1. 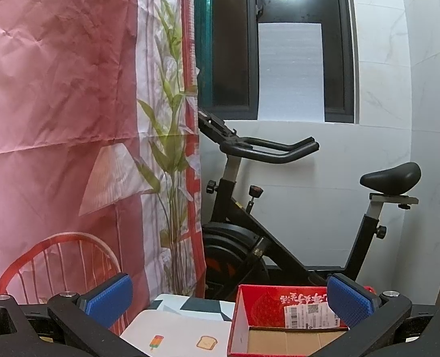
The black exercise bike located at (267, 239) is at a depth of 114.9 cm.
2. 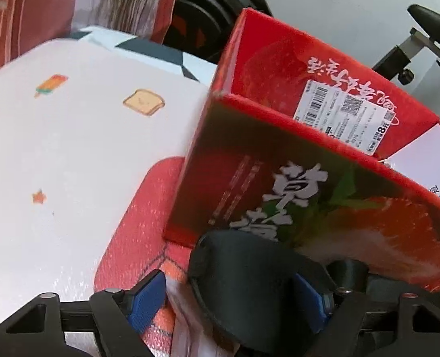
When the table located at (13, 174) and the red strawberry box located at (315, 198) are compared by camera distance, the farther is the table.
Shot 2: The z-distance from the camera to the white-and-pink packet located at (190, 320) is 18.0 cm.
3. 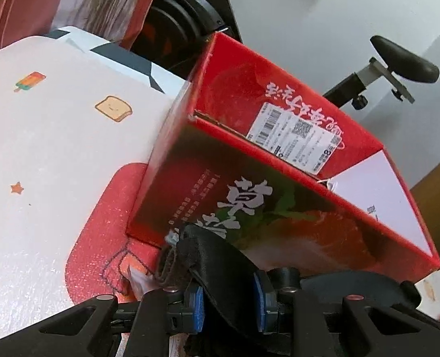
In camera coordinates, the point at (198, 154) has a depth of 18.1 cm.
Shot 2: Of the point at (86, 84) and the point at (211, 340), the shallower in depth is the point at (211, 340).
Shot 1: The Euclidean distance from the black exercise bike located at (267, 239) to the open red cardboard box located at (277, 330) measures 54.7 cm.
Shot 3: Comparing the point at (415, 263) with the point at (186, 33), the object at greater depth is the point at (186, 33).
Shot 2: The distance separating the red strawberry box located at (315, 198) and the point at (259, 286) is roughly 6.0 cm.
